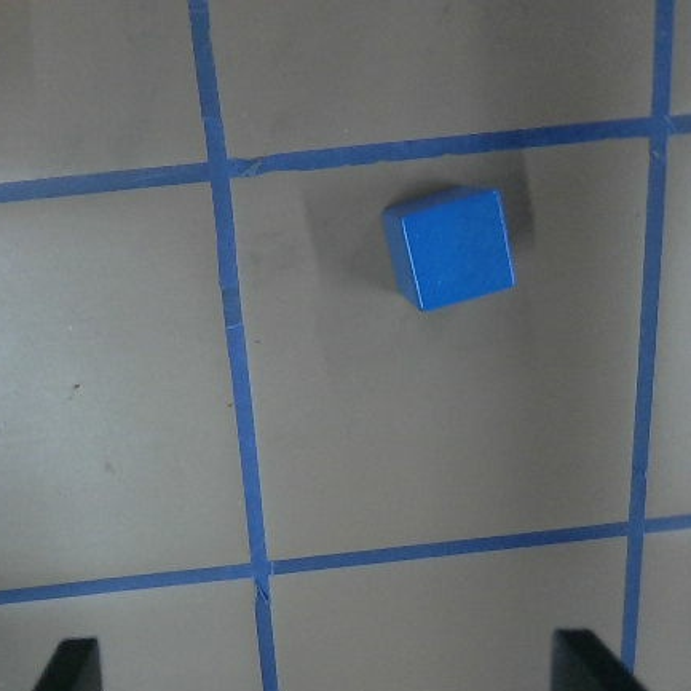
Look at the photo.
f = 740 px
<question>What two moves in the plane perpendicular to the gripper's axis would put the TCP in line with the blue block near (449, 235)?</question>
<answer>right 7.5 centimetres; up 10.6 centimetres</answer>
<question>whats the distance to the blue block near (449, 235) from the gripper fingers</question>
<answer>approx. 24.7 centimetres</answer>
